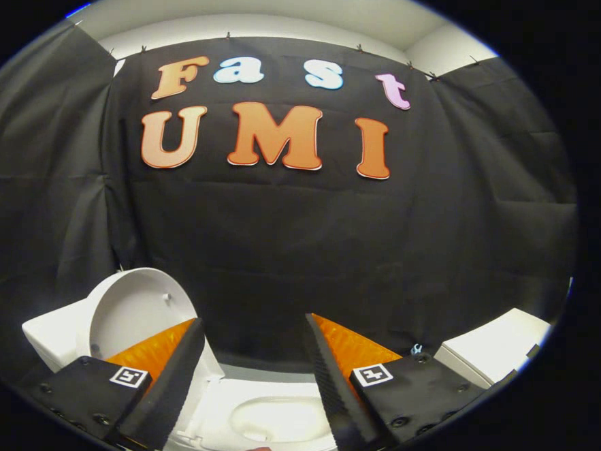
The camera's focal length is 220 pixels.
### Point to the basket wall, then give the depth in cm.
Not visible.

